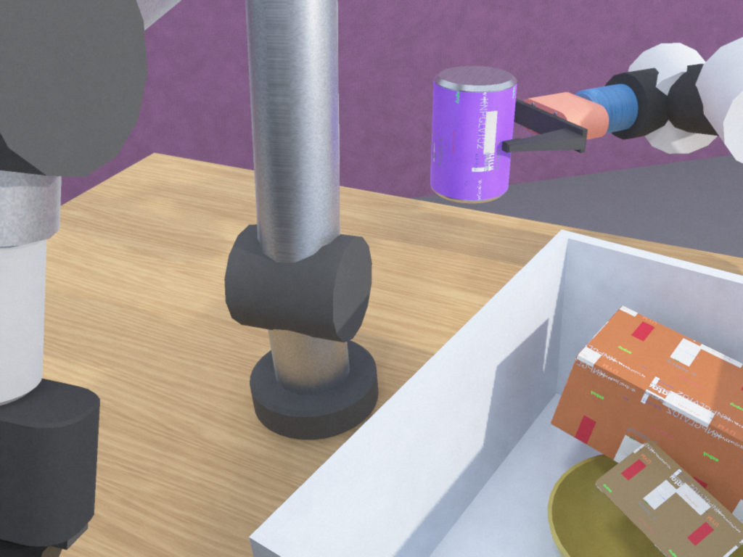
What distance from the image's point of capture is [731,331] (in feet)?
1.988

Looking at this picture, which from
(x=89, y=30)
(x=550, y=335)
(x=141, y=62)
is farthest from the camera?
(x=550, y=335)

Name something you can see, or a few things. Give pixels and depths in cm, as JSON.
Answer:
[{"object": "can", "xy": [471, 133], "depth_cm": 69.8}]

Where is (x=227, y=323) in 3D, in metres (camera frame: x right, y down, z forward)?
(-0.160, 0.050, 0.882)

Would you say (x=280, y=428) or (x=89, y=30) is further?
(x=280, y=428)

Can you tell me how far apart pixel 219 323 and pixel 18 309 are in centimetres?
56.5

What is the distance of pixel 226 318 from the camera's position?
890mm

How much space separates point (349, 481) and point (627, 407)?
0.706 ft

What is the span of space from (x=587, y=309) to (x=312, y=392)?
0.252m

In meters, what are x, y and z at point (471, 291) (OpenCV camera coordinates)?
(0.113, 0.015, 0.902)

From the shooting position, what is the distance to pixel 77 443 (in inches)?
12.99

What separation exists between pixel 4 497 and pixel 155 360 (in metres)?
0.509

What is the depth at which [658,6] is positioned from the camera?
9.393ft

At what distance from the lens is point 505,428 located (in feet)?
2.155

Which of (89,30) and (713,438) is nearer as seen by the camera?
(89,30)

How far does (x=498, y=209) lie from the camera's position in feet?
9.766

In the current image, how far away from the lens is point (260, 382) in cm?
73.5

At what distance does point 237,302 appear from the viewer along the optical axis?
0.668 metres
